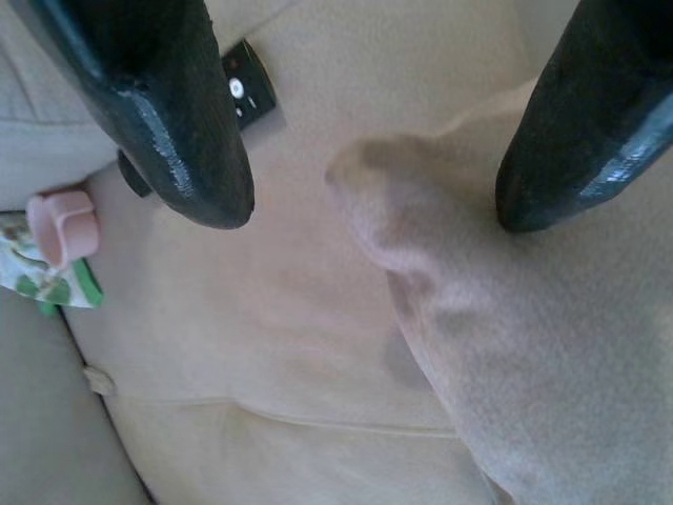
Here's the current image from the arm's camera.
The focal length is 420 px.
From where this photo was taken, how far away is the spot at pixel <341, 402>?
about 12.7 inches
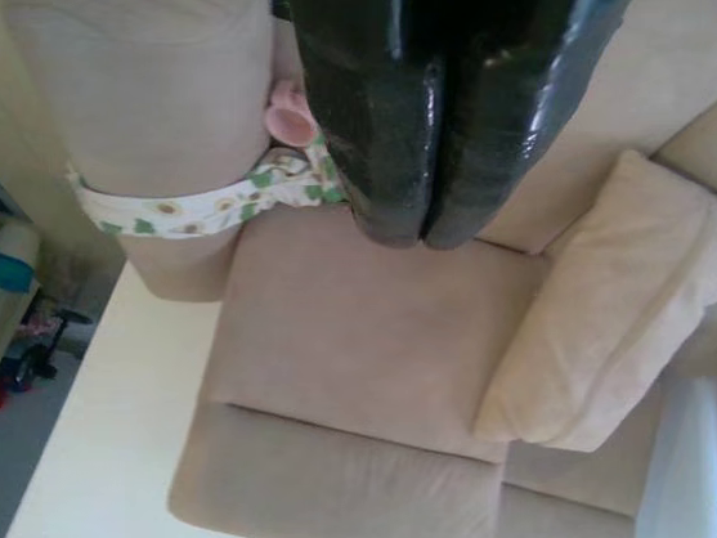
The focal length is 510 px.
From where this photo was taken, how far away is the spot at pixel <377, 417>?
about 36.7 inches
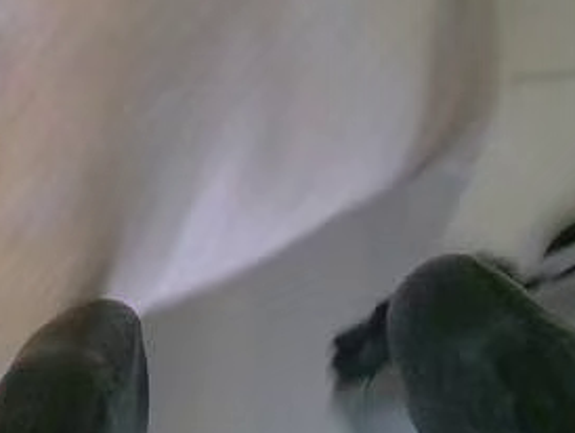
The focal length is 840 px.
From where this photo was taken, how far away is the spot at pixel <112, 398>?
about 2.9 inches
